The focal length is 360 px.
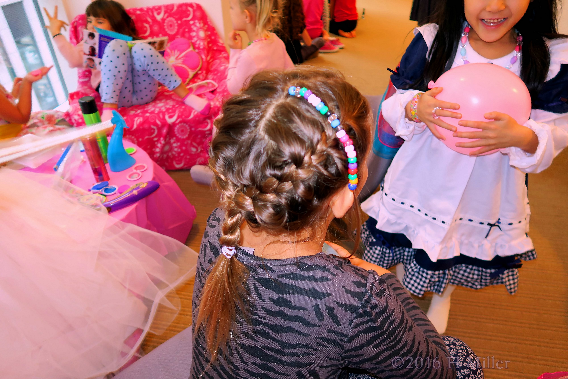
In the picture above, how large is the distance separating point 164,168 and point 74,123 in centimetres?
59

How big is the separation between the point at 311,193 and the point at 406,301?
41cm

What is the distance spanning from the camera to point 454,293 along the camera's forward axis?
1630 millimetres

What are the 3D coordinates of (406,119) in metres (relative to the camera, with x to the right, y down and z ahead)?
(0.36, -0.21, 1.05)

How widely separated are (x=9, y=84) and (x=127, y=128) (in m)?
1.04

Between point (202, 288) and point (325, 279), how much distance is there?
0.94 ft

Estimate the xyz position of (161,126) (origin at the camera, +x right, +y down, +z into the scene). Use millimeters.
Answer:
(-760, -388, 2232)

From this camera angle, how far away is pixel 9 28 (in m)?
2.46

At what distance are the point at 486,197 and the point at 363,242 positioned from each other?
530mm

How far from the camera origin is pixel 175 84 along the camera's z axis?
2.30 metres

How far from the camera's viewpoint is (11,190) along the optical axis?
1107mm

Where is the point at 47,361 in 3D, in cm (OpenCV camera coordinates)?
(-60, 43, 91)

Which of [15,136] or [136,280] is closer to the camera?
[136,280]

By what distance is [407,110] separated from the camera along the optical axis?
103 centimetres

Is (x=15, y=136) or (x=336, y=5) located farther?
(x=336, y=5)

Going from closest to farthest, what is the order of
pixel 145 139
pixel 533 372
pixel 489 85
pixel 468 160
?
pixel 489 85, pixel 468 160, pixel 533 372, pixel 145 139

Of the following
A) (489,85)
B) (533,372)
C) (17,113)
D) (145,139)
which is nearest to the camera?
(489,85)

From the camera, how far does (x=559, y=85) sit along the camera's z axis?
93cm

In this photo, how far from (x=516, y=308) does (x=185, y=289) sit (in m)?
1.46

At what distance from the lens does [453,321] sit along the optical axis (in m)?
1.51

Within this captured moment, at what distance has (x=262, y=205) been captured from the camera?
591 mm

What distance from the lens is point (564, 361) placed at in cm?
136

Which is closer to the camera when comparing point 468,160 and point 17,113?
point 468,160
